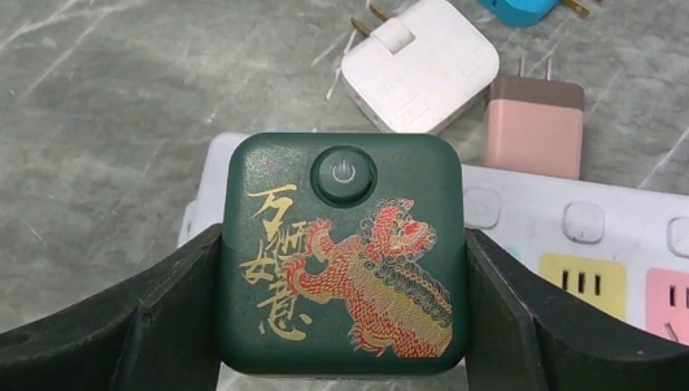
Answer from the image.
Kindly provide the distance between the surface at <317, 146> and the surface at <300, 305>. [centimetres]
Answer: Approximately 3.7 centimeters
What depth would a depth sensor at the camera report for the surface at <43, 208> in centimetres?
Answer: Approximately 26.6 centimeters
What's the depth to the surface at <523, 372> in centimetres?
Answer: Approximately 8.7 centimeters
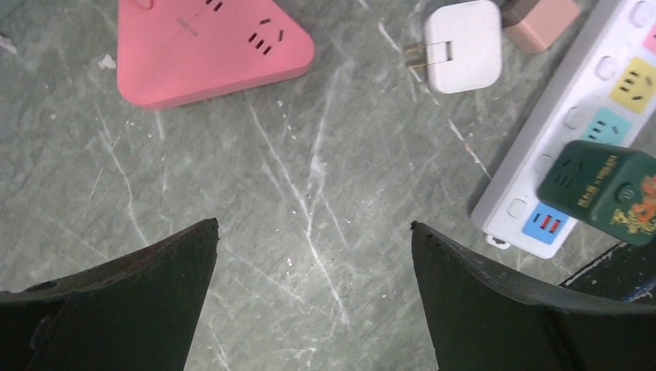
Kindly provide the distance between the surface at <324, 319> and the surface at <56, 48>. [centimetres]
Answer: Approximately 32.6 centimeters
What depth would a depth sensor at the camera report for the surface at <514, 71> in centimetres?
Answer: Approximately 28.1 centimeters
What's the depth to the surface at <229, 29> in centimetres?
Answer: Approximately 22.5 centimeters
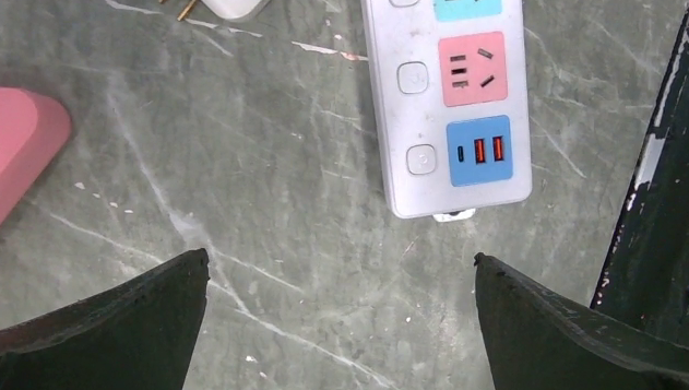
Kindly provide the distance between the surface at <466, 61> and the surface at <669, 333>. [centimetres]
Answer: Approximately 23.2 centimeters
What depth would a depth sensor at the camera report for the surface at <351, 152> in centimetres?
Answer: Approximately 27.5 centimeters
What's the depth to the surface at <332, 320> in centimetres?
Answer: Approximately 29.4 centimeters
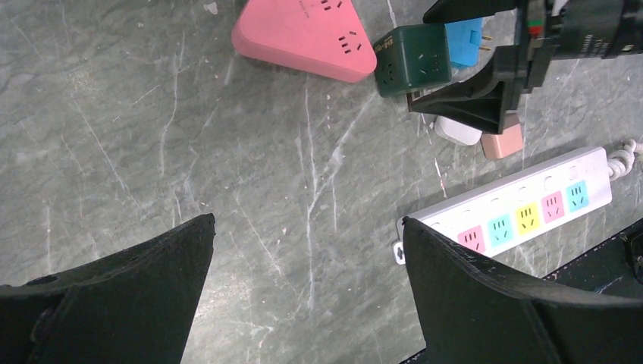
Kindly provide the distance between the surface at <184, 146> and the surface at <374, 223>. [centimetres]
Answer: Approximately 21.2 centimeters
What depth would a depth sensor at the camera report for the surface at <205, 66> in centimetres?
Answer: Approximately 30.3 centimeters
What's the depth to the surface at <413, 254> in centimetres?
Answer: Approximately 13.0 centimeters
